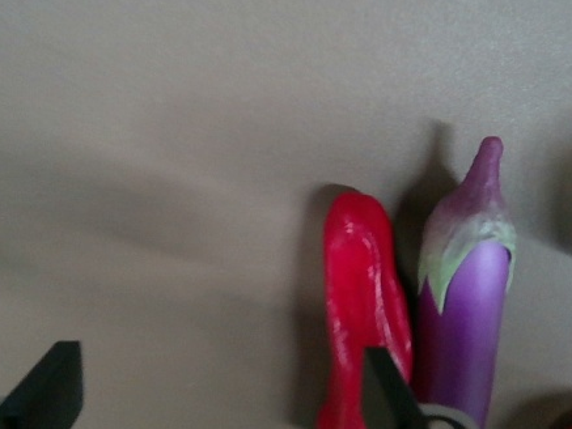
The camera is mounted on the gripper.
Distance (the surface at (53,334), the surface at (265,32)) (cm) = 16.5
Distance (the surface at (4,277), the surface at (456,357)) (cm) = 19.6
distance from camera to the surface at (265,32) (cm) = 19.6
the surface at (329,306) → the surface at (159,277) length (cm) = 7.7
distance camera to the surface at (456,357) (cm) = 21.6
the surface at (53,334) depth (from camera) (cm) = 23.0
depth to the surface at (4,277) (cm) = 21.7
